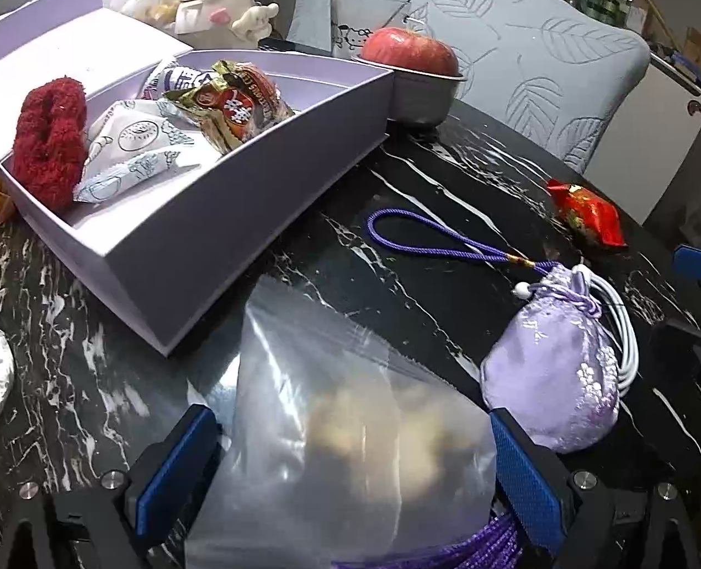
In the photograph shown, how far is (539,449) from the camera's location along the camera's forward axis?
0.078 m

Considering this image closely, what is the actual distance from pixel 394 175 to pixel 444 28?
16.05 inches

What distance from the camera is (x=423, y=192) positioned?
8.14 inches

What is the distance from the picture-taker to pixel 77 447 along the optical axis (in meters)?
0.093

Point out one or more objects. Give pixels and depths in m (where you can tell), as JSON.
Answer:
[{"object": "clear plastic bag", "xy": [347, 435]}, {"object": "lavender box", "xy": [215, 236], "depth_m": 0.128}, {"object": "lavender sachet", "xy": [557, 369], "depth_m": 0.101}]

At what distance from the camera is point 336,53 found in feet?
1.024

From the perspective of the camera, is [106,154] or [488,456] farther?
[106,154]

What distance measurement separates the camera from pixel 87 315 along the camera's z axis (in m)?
0.133

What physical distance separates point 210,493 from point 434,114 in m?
0.285

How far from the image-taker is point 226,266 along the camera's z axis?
0.466 feet

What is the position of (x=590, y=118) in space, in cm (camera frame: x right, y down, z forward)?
(31.7, -22.9, 32.5)

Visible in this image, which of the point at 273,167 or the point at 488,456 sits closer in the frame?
the point at 488,456

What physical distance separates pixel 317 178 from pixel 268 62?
0.524 feet

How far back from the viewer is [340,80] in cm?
23.2

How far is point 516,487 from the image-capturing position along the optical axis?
0.250 ft

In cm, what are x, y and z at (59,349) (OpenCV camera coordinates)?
(-14.4, 2.8, 11.9)

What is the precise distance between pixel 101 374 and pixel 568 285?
0.206 m

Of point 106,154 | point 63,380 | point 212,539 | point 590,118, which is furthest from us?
point 590,118
